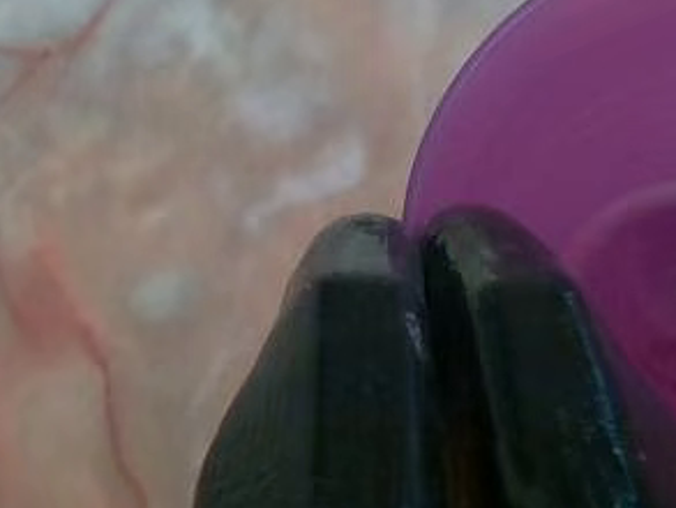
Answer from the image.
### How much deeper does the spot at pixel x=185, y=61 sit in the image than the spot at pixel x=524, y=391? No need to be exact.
6 inches.

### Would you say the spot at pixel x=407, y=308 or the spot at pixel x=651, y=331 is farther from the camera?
The spot at pixel x=651, y=331.

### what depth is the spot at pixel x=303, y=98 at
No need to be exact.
8 inches.

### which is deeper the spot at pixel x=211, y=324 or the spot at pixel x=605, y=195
The spot at pixel x=211, y=324.

